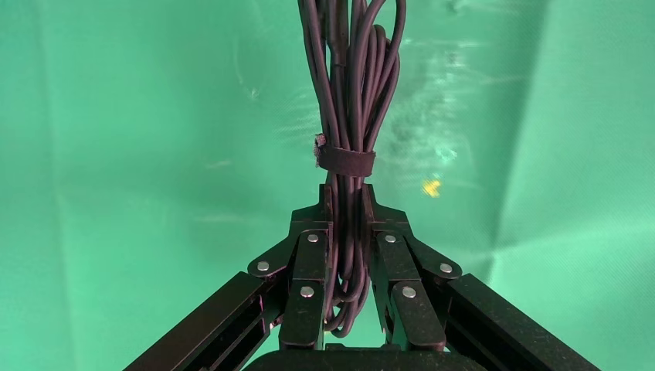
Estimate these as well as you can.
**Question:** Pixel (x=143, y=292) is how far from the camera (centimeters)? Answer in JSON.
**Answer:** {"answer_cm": 28.7}

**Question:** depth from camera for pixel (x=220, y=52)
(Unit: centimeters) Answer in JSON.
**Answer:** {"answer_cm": 23.0}

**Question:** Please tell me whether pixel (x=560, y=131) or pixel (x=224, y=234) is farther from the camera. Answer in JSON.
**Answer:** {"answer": "pixel (x=224, y=234)"}

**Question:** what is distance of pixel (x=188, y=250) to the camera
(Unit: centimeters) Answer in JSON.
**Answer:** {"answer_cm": 27.1}

